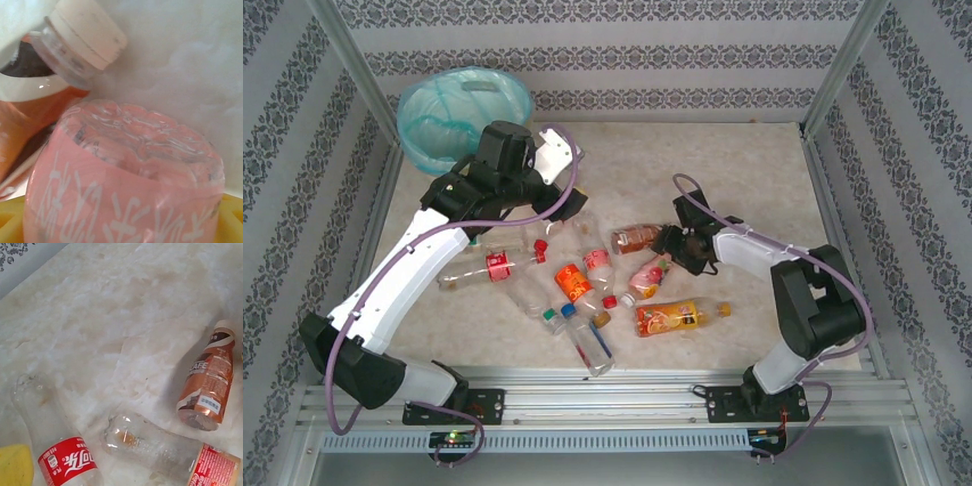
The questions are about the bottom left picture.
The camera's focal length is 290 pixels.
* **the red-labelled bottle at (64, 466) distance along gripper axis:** 16.9 cm
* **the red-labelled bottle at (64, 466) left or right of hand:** left
